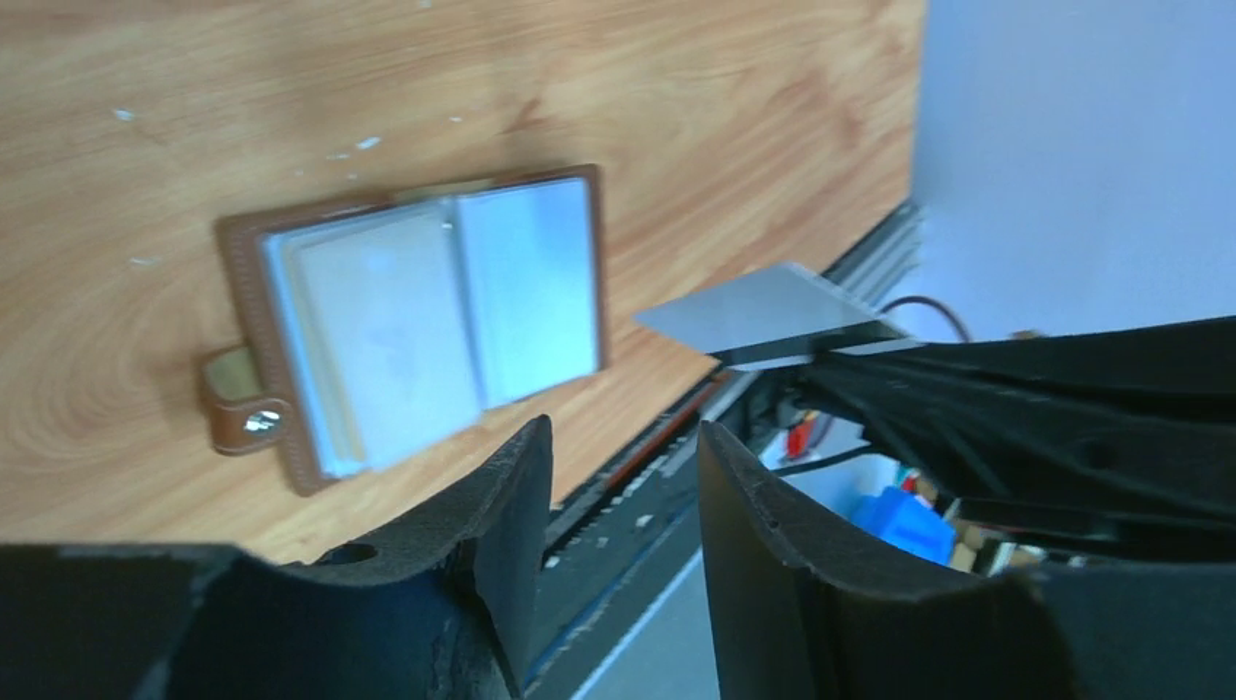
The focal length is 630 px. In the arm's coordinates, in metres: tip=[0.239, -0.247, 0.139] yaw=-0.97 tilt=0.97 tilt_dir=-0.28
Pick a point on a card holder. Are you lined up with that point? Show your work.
Card holder: at (260, 394)
Spot straight below the gripper: (365, 324)
Gap right in the picture ≈ -0.038 m
Gap up in the picture ≈ -0.016 m
Picture right, in the arm's axes = (cos(yaw), sin(yaw)) = (cos(-0.97), sin(-0.97)) = (0.565, -0.825)
Picture up, in the arm's axes = (-sin(yaw), cos(yaw)) = (0.825, 0.565)
Move = gap right × picture right + gap up × picture up = -0.038 × (0.565, -0.825) + (-0.016) × (0.825, 0.565) = (-0.035, 0.022) m
Goal = tip + move = (0.239, -0.247) + (-0.035, 0.022) = (0.204, -0.225) m
Distance to move = √((-0.035)² + 0.022²) = 0.041 m
Lined up (within 0.02 m)? 0.041 ≥ 0.02, so no
